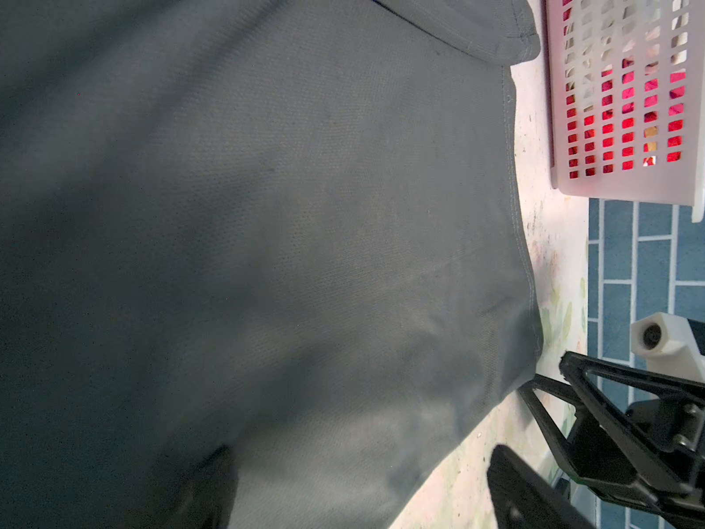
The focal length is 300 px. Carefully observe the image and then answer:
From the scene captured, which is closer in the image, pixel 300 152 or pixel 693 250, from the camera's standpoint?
pixel 300 152

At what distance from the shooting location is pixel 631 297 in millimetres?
476

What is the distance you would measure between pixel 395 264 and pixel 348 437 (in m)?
0.077

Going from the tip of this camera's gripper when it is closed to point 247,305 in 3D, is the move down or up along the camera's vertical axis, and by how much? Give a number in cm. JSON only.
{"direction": "up", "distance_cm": 4.5}

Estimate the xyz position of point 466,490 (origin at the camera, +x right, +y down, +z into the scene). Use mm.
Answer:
(81, 150, 196)

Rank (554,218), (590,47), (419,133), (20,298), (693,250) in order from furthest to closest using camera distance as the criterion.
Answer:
(693,250), (554,218), (590,47), (419,133), (20,298)

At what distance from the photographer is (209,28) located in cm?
9.1

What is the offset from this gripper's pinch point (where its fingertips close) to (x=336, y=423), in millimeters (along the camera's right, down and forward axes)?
(-8, 5, 31)

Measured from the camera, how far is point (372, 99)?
13.6 centimetres

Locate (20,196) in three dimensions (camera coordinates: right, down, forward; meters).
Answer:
(-0.071, -0.014, 0.067)

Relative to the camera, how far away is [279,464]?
0.104 meters

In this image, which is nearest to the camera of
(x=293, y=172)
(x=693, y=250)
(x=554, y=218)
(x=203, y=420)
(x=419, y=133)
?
(x=203, y=420)

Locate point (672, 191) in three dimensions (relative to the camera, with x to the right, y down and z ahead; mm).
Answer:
(265, -56, 244)

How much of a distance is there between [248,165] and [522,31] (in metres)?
0.260

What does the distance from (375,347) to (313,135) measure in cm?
8.8

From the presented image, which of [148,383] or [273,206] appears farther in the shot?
[273,206]

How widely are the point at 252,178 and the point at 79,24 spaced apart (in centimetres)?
4.7

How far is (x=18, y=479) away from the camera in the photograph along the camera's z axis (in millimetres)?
63

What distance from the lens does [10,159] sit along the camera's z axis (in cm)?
6.6

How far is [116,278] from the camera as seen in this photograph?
76mm

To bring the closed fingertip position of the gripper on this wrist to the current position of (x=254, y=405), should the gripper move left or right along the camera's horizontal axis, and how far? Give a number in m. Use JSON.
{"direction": "left", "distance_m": 0.035}

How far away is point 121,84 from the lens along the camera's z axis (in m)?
0.079

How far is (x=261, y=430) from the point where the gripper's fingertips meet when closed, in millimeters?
35

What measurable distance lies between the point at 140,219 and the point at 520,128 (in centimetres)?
28.8

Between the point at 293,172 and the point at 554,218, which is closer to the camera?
the point at 293,172

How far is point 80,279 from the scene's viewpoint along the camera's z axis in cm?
7.2
